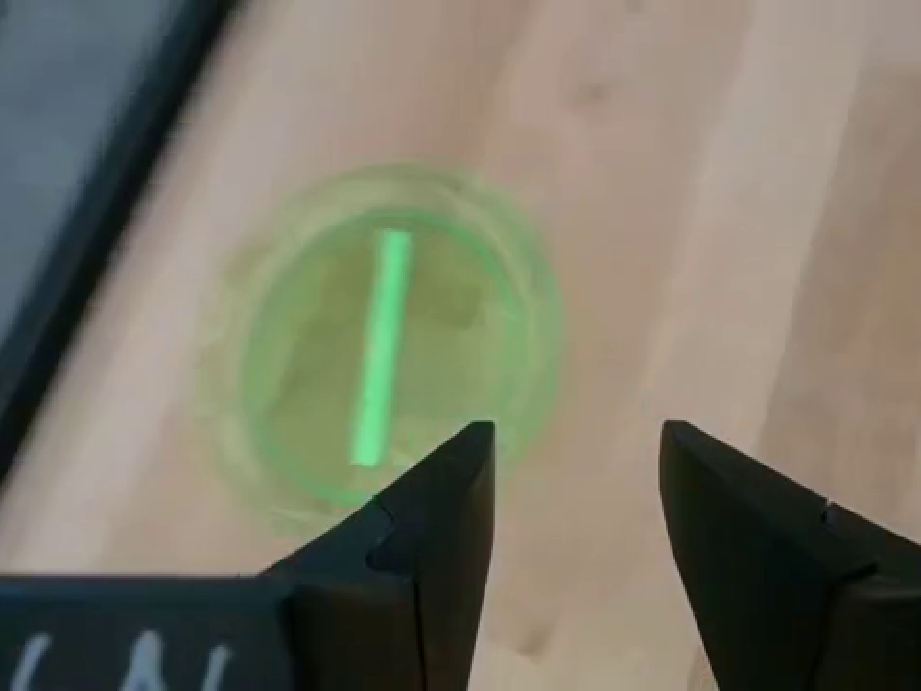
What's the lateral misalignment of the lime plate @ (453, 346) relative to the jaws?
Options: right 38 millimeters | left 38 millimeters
left 38 millimeters

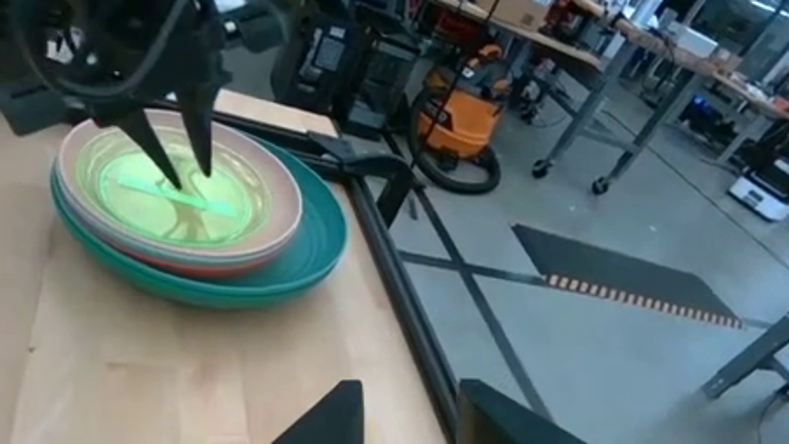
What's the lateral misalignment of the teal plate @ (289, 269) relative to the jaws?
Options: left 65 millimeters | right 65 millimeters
left 65 millimeters

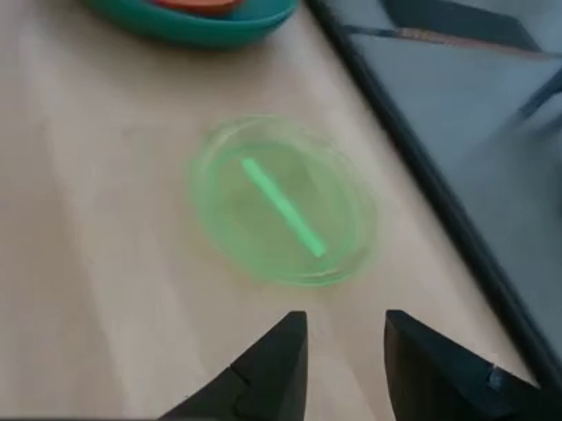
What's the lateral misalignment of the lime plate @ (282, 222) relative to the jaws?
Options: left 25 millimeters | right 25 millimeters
left 25 millimeters

